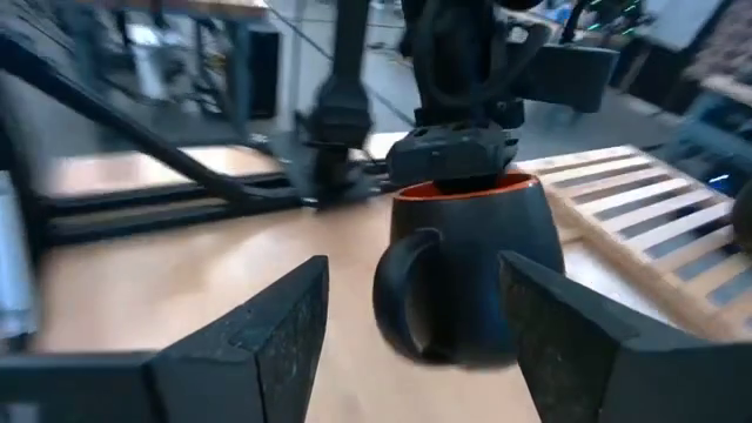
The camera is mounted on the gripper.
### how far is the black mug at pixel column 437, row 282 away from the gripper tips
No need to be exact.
9 centimetres

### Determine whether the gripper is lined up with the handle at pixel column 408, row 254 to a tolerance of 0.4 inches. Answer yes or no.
no

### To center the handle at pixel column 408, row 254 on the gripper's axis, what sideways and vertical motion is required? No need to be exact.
right: 1 centimetre / down: 3 centimetres

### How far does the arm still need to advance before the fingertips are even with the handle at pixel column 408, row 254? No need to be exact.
7 centimetres

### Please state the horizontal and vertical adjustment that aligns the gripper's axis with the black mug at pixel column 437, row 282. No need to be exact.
right: 2 centimetres / down: 4 centimetres

